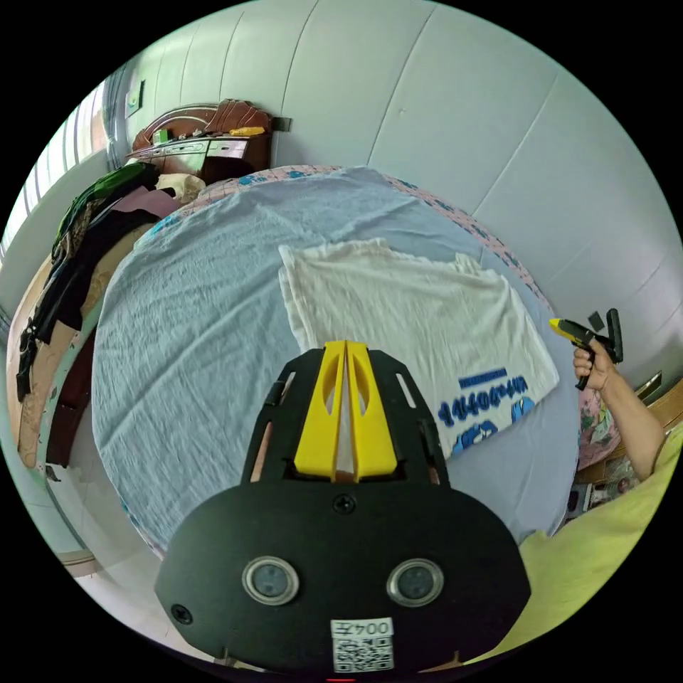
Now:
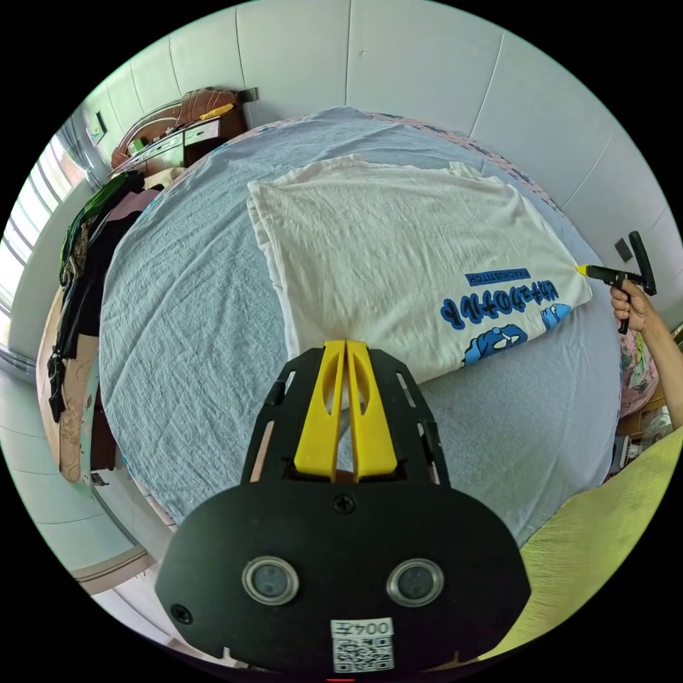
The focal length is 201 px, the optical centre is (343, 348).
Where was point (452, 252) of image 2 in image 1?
[451, 359]
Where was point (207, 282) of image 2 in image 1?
[234, 354]
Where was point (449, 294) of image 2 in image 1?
[445, 397]
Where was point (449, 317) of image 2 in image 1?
[443, 418]
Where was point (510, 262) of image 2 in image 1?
[493, 363]
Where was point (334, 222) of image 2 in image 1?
[362, 319]
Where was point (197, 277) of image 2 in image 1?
[222, 345]
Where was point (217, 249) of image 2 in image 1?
[245, 318]
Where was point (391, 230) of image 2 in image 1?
[407, 335]
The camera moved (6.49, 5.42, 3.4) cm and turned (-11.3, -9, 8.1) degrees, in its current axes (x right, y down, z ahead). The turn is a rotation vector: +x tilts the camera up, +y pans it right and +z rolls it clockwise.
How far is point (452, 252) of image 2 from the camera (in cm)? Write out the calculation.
Same point in image 1: (451, 359)
Lens distortion: too large to triangulate
Estimated depth ≈ 20.2 cm
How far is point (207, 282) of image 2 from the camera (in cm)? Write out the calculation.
Same point in image 1: (234, 354)
Lens distortion: too large to triangulate
Estimated depth ≈ 19.1 cm
